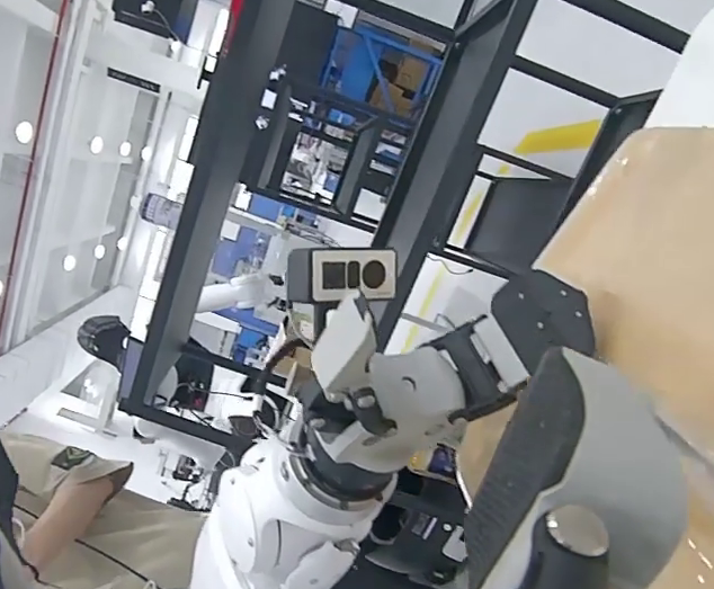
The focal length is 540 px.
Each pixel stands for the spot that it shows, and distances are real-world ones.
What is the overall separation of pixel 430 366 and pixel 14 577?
235mm

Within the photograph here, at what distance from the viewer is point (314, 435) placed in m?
0.290

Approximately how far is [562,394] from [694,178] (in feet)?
0.758

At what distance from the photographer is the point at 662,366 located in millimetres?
241

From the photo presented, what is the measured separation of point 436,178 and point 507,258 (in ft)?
3.576

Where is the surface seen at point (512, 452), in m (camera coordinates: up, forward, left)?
(-0.027, 0.091, -0.025)

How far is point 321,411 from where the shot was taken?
26.1 cm

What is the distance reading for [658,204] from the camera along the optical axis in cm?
28.9

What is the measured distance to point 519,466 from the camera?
0.086 m

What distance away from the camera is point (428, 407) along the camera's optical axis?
27.2 centimetres

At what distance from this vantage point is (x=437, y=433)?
0.285m

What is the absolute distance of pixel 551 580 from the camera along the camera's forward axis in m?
0.065

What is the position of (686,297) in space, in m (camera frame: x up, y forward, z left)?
(-0.004, 0.246, -0.138)

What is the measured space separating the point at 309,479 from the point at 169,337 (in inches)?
24.02

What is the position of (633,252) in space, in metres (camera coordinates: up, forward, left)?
(0.017, 0.292, -0.137)

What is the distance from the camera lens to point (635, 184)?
0.312m

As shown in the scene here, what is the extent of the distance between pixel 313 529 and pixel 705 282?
0.254 m
